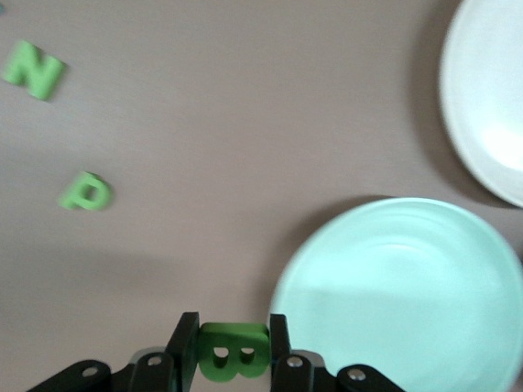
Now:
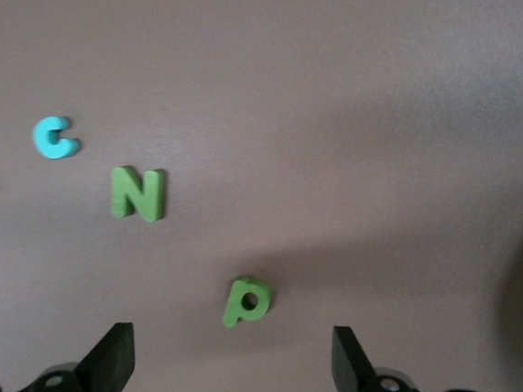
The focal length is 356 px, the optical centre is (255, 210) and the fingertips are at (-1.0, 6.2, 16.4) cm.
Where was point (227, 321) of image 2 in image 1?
[61, 201]
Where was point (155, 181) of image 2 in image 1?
[54, 68]
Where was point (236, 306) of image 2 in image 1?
[74, 191]
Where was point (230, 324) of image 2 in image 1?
[62, 204]
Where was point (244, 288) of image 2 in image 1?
[87, 180]
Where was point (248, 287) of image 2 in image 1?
[92, 180]
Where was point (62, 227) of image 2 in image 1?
out of view
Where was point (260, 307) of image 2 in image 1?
[95, 202]
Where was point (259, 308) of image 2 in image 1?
[95, 202]
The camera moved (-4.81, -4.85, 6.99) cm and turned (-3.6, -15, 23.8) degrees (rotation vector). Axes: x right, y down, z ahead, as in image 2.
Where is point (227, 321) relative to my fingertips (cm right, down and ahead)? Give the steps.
Match in image 1: (61, 201)
Lens distortion: small
Corrected for the turn = (61, 201) rotated by (3.6, 15, -23.8) degrees = (174, 234)
Shift in y = 234 − 321 = -87 px
Pixels from centre = 234 − 210 = 24 px
Depth = (focal length × move down − pixels from centre × move ahead) / shift = (356 × (-4.85) − 24 × 6.99) / (-87) = (-1726.6 − 167.76) / (-87) = -1894.36 / (-87) = 21.8 cm
Right of the camera = (x − centre x) × depth / focal length = (227 − 255) × 21.8 / 356 = -1.7 cm
Down from the camera = (y − centre y) × depth / focal length = (321 − 210) × 21.8 / 356 = 6.8 cm
From the fingertips = (right, down, depth) − fingertips = (-1.7, 6.8, 21.8) − (-1.0, 6.2, 16.4) = (-0.7, 0.6, 5.4) cm
Between the fingers? no
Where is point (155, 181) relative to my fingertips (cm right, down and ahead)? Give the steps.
Match in image 1: (54, 68)
Lens distortion: small
Corrected for the turn = (54, 68) rotated by (3.6, 15, -23.8) degrees = (120, 127)
Shift in y = 127 − 181 = -54 px
Pixels from centre = 127 − 210 = -83 px
Depth = (focal length × move down − pixels from centre × move ahead) / shift = (356 × (-4.85) − (-83) × 6.99) / (-54) = (-1726.6 − (-580.17)) / (-54) = -1146.43 / (-54) = 21.2 cm
Right of the camera = (x − centre x) × depth / focal length = (155 − 255) × 21.2 / 356 = -6.0 cm
Down from the camera = (y − centre y) × depth / focal length = (181 − 210) × 21.2 / 356 = -1.7 cm
From the fingertips = (right, down, depth) − fingertips = (-6.0, -1.7, 21.2) − (-1.0, 6.2, 16.4) = (-5.0, -7.9, 4.8) cm
Between the fingers? no
